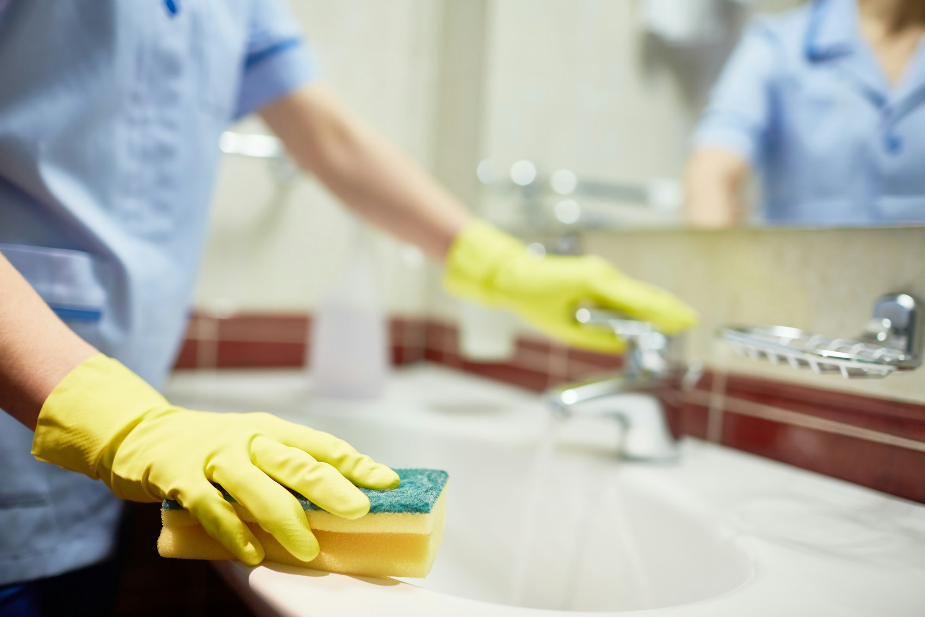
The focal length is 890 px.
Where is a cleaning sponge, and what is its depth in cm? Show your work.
Position in the image: (340, 538)
Endpoints: (157, 544), (443, 524)
Apparent span = √((443 - 157)² + (544 - 524)²) = 287 px
True span ≈ 13.7 cm
Depth = focal length · true span / apparent span = 890 · 13.7 / 287 = 42.5 cm
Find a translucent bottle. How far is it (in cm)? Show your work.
Position in the image: (349, 333)
Endpoints: (344, 397), (359, 233)
Apparent span = √((359 - 344)² + (397 - 233)²) = 165 px
True span ≈ 15.9 cm
Depth = focal length · true span / apparent span = 890 · 15.9 / 165 = 85.8 cm
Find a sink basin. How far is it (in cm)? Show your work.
Position in the image: (557, 525)
Endpoints: (316, 425), (745, 581)
Apparent span = √((745 - 316)² + (581 - 425)²) = 456 px
True span ≈ 33.0 cm
Depth = focal length · true span / apparent span = 890 · 33.0 / 456 = 64.4 cm
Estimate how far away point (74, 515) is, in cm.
58.0
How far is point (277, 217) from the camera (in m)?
1.000
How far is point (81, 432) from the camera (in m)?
0.462
